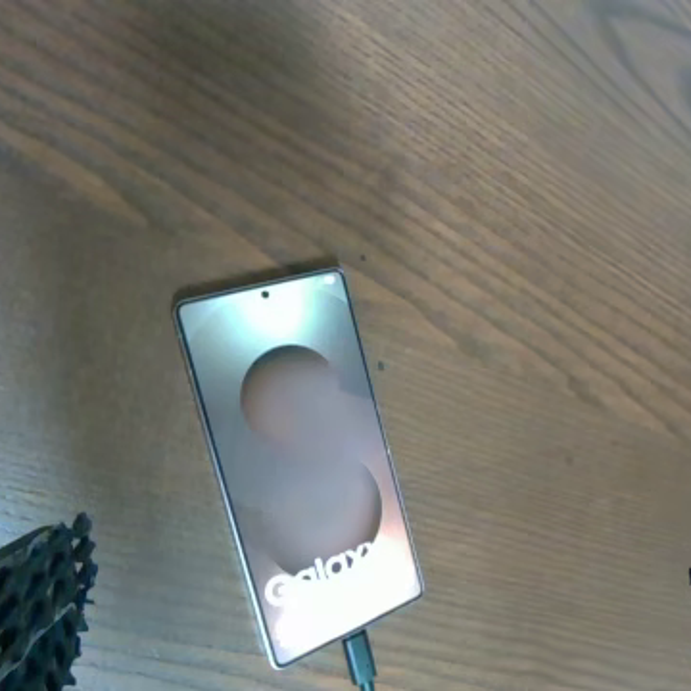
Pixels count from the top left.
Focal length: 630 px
Does the phone at pixel (300, 453) have a width larger than 16 cm? Yes or no?
Answer: no
What is the real-world size of the phone at pixel (300, 453) at its longest? Give it in centimeters.
Answer: 15.9 cm
distance camera the phone at pixel (300, 453)
Give it in centimeters.
Answer: 27.3 cm
